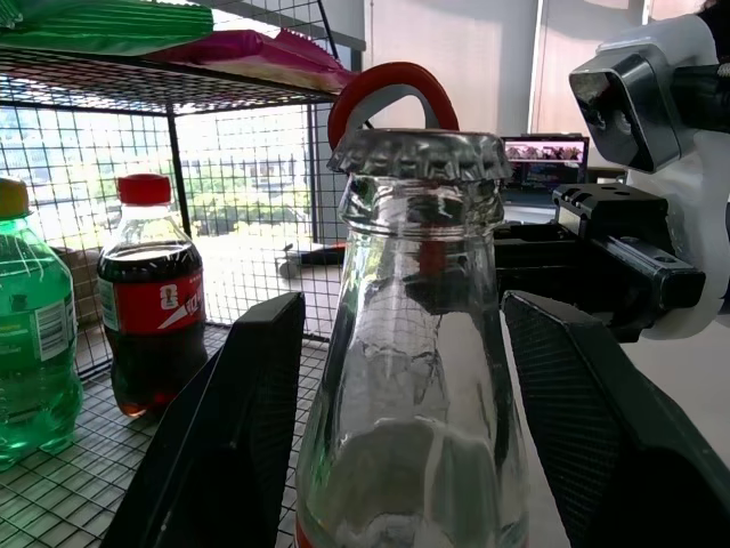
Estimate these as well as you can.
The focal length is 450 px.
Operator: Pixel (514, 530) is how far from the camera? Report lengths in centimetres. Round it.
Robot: 8
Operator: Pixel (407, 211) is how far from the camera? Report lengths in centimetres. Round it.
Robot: 8
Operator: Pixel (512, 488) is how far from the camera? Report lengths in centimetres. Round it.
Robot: 8
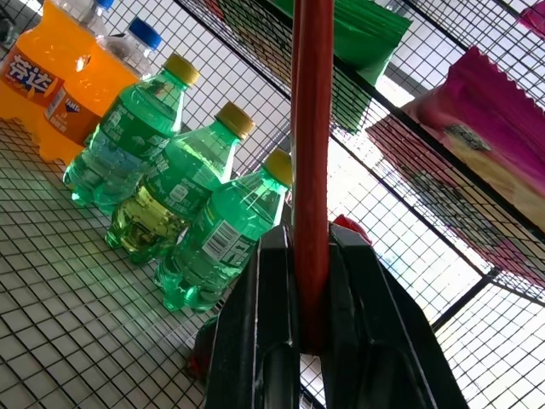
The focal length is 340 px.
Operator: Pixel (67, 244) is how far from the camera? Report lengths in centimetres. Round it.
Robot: 25
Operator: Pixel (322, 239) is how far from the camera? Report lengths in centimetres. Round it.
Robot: 7
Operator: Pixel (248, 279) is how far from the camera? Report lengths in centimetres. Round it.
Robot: 7
